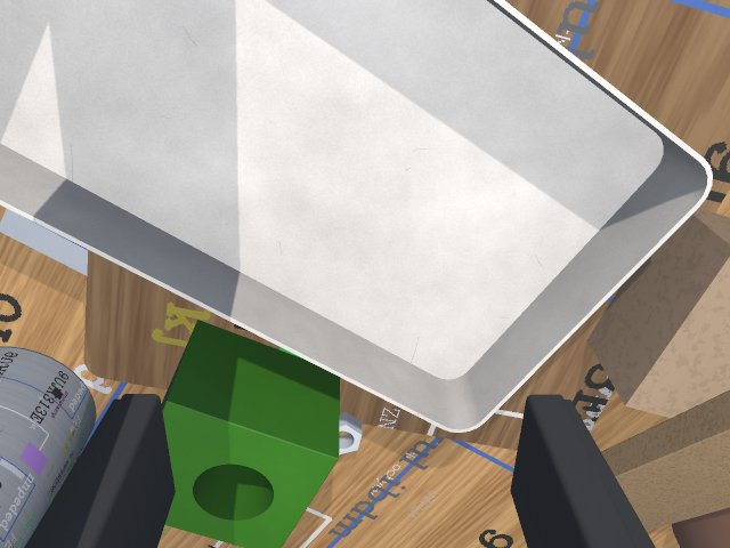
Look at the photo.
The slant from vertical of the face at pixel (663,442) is 0°.
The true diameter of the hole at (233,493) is 1.4 in.
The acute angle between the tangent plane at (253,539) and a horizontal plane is 0°.
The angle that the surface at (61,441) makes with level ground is 90°.
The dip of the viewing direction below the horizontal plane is 61°.
